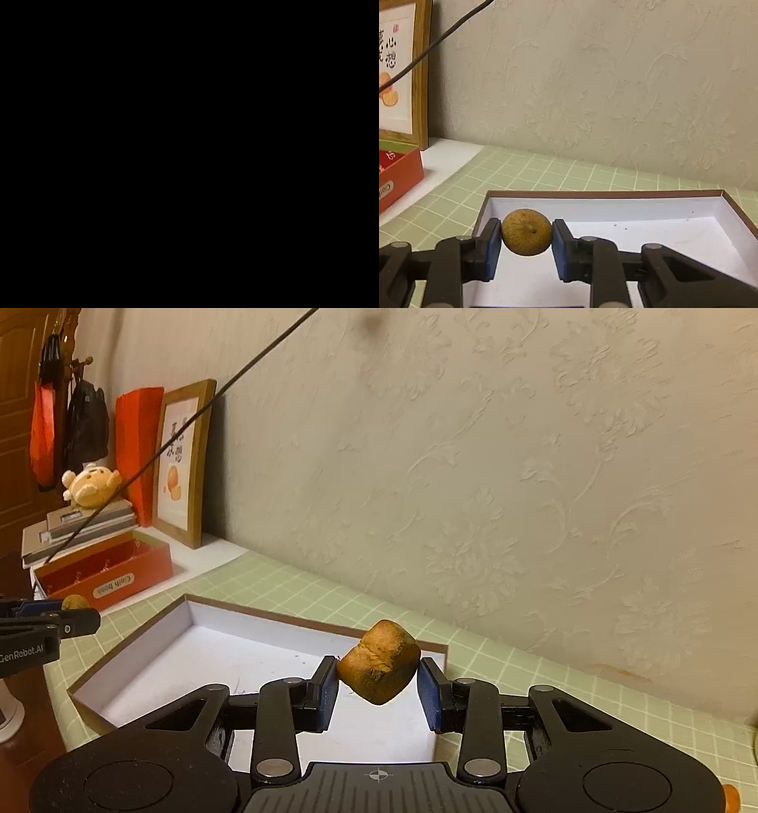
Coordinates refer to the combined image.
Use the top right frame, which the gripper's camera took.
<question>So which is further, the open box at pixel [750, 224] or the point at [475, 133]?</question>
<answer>The point at [475, 133] sits farther back.</answer>
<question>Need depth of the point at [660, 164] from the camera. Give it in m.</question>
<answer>0.534m.</answer>
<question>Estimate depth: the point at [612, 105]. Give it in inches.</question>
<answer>Around 20.4in.</answer>
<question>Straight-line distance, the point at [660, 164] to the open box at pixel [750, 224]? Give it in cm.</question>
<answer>Around 23.5cm, point to point.</answer>
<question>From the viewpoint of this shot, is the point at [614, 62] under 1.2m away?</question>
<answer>Yep</answer>
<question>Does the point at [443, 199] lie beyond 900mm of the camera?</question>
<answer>Nope</answer>
